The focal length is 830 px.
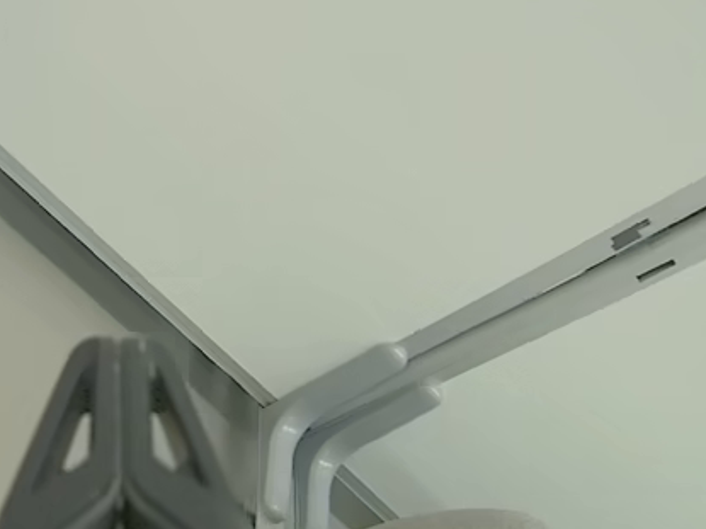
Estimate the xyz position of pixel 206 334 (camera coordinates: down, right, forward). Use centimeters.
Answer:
(8.1, -16.8, 99.5)

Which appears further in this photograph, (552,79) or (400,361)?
(400,361)

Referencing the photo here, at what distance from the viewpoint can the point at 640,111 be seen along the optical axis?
888mm

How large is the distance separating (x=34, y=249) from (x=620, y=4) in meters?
0.62

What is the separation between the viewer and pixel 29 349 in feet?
2.76

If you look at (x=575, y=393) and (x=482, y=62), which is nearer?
(x=482, y=62)

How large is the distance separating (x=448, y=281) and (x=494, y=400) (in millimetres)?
184

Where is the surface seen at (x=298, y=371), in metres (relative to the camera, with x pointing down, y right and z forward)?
(0.129, -0.063, 1.036)

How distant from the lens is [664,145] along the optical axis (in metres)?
0.91

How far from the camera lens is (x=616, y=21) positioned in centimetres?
83.8

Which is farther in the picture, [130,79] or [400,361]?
[400,361]

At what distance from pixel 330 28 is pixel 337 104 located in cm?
7.3

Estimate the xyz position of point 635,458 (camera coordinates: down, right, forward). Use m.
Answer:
(0.240, 0.334, 1.125)

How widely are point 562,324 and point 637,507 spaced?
0.33 metres

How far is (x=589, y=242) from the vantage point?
0.96 metres

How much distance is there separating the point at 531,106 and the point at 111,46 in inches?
15.59

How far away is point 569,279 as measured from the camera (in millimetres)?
986

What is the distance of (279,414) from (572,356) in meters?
0.33

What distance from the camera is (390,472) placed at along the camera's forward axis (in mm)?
1133

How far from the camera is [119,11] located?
2.578ft

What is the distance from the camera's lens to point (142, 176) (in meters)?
0.88
